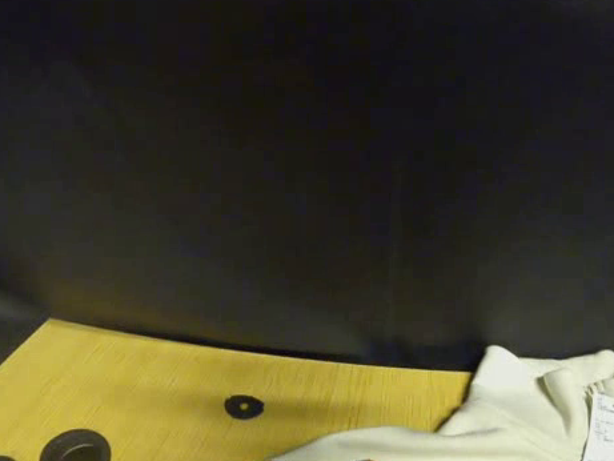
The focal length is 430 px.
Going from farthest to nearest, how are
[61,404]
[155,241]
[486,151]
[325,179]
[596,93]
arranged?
1. [61,404]
2. [155,241]
3. [325,179]
4. [486,151]
5. [596,93]

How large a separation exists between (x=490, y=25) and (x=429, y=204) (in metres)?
0.084

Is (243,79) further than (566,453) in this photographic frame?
No

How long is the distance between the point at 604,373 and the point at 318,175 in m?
0.246

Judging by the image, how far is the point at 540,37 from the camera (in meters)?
0.103

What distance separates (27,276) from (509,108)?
312mm

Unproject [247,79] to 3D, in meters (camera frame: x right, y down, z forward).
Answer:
(-0.021, -0.059, 0.136)

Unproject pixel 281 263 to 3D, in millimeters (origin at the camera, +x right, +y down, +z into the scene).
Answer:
(-12, 18, 207)

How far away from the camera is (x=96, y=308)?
0.278 metres

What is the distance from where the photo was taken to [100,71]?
0.450 ft

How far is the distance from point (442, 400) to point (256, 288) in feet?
0.482

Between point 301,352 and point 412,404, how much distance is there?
83 millimetres

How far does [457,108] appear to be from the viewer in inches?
5.18

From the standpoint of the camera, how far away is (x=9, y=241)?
228 millimetres

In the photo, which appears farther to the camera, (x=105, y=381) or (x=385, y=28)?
(x=105, y=381)

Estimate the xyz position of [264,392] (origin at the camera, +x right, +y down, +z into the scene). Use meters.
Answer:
(-0.030, 0.122, 0.264)

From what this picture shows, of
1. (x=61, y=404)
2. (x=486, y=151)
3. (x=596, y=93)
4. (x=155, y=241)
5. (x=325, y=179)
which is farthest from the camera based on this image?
(x=61, y=404)

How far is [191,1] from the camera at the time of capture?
114 millimetres

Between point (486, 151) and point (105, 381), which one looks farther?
point (105, 381)

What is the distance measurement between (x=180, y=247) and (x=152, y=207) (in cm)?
3.0

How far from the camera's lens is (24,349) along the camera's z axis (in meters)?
0.306

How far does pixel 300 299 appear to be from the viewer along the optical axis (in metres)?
0.226

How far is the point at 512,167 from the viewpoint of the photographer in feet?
0.473
